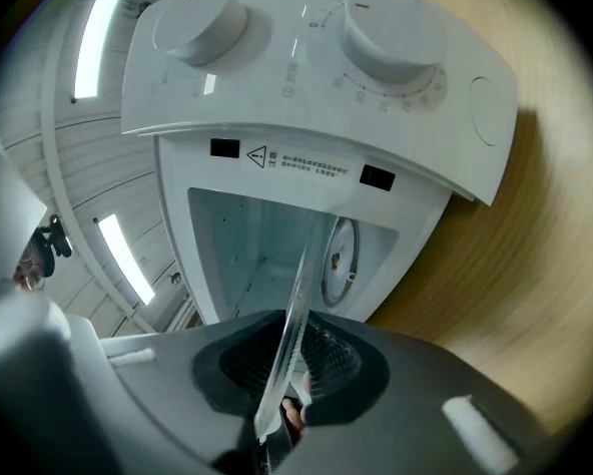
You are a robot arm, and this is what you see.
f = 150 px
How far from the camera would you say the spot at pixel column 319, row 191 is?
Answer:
about 9.4 cm
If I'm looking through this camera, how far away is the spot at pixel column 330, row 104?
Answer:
about 6.3 cm
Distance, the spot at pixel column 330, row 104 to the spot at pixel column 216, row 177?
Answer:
about 8.4 cm
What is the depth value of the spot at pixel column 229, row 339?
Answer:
about 6.2 cm
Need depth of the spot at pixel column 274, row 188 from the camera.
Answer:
about 9.6 cm
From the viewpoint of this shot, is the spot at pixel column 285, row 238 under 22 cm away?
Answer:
no
